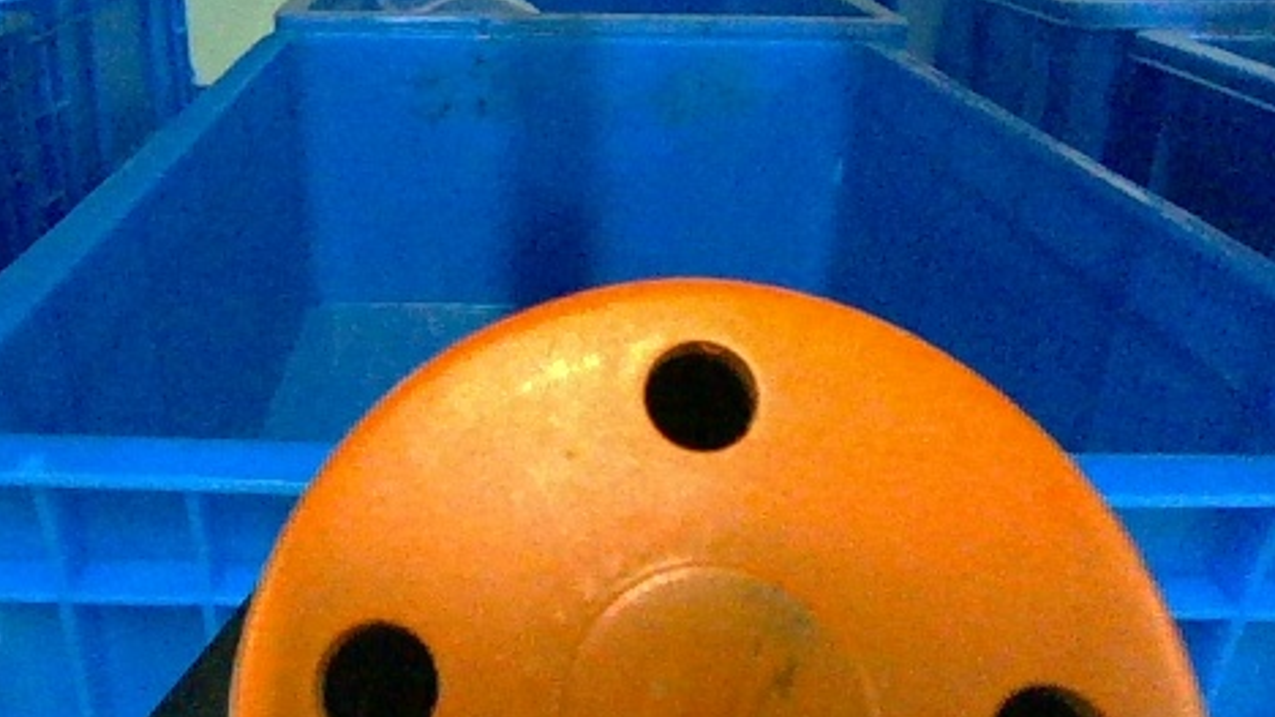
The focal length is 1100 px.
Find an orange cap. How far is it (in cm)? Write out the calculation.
Pixel: (717, 639)
Endpoints: (260, 588), (1156, 588)
Apparent span = 1156 - 260 = 896 px
Physical span ≈ 5.6 cm
Distance = focal length * physical span / apparent span = 1100 * 5.6 / 896 = 6.9 cm
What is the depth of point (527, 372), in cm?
7.4
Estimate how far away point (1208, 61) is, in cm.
54.1
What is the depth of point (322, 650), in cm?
6.7
